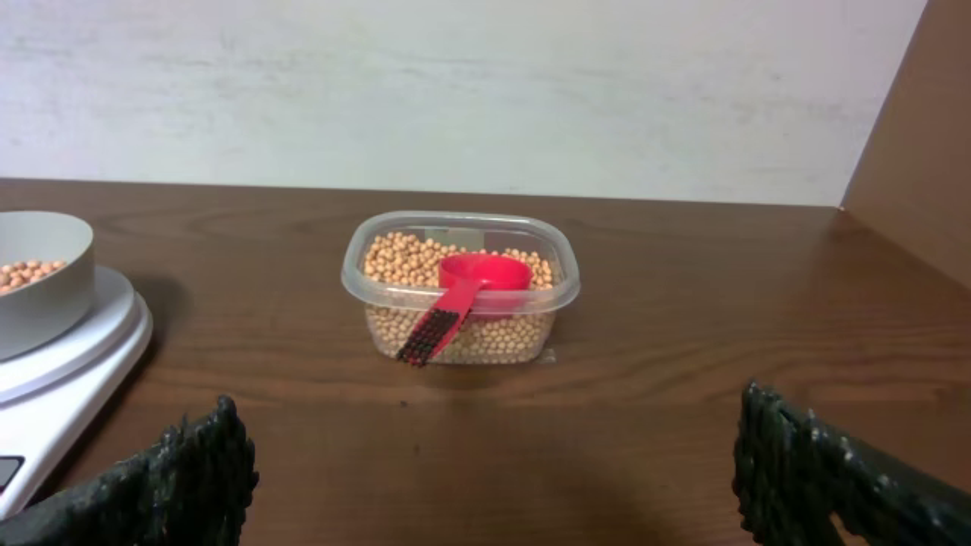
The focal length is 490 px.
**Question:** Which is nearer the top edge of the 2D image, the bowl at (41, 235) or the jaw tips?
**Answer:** the bowl at (41, 235)

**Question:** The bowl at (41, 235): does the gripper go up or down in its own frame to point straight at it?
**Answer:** down

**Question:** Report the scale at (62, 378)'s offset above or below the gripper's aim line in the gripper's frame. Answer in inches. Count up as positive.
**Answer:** -4

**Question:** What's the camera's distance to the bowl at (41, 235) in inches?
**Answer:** 13

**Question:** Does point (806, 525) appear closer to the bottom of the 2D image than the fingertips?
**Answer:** yes

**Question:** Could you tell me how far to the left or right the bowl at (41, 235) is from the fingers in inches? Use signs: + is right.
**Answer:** -12

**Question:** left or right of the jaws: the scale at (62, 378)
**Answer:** left

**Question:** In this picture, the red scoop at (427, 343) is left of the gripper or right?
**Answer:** left

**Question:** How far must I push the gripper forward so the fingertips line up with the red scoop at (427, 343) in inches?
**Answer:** 5

